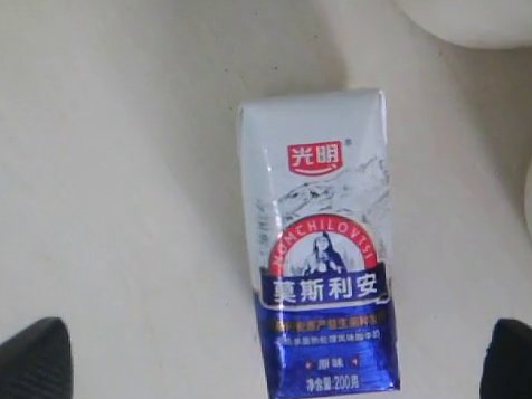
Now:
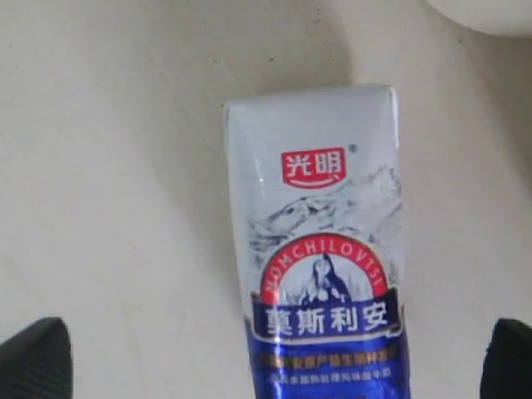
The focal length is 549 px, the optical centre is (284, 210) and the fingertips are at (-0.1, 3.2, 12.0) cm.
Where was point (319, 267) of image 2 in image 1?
[319, 243]
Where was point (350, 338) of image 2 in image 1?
[345, 304]
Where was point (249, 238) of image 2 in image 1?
[259, 220]
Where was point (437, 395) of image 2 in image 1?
[420, 365]
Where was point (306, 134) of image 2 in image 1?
[309, 130]
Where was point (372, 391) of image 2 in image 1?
[364, 351]
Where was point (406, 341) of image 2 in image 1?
[393, 309]
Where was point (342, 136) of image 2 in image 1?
[339, 132]
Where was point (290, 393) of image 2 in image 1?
[293, 354]
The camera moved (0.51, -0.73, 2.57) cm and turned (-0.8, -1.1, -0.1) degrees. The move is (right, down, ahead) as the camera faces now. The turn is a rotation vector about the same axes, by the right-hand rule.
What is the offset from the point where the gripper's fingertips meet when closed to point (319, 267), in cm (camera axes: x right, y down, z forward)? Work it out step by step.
In image 1: (319, 243)
Lens distortion: small
Without the rotation = (319, 243) rotated by (0.8, 1.1, 0.1) degrees = (330, 235)
Disparity in y = 235 - 267 = -32 px
Pixels from centre = 235 - 210 = 25 px
Depth = (focal length * move down - pixels from centre * move ahead) / disparity = (549 * (-0.73) - 25 * 2.57) / (-32) = (-400.77 - 64.25) / (-32) = -465.02 / (-32) = 14.5 cm
Right of the camera = (x - centre x) * depth / focal length = (319 - 284) * 14.5 / 549 = 0.9 cm
Down from the camera = (y - centre y) * depth / focal length = (267 - 210) * 14.5 / 549 = 1.5 cm
Offset = (right, down, depth) - fingertips = (0.9, 1.5, 14.5) - (-0.1, 3.2, 12.0) = (1.0, -1.7, 2.5) cm
Between the fingers? no
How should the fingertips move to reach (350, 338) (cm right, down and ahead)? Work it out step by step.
In image 1: (345, 304)
Lens distortion: small
Without the rotation = (345, 304) rotated by (0.8, 1.1, 0.1) degrees = (355, 296)
Disparity in y = 296 - 338 = -42 px
Pixels from centre = 296 - 210 = 86 px
Depth = (focal length * move down - pixels from centre * move ahead) / disparity = (549 * (-0.73) - 86 * 2.57) / (-42) = (-400.77 - 221.02) / (-42) = -621.79 / (-42) = 14.8 cm
Right of the camera = (x - centre x) * depth / focal length = (350 - 284) * 14.8 / 549 = 1.8 cm
Down from the camera = (y - centre y) * depth / focal length = (338 - 210) * 14.8 / 549 = 3.5 cm
Offset = (right, down, depth) - fingertips = (1.8, 3.5, 14.8) - (-0.1, 3.2, 12.0) = (1.9, 0.3, 2.8) cm
Between the fingers? no
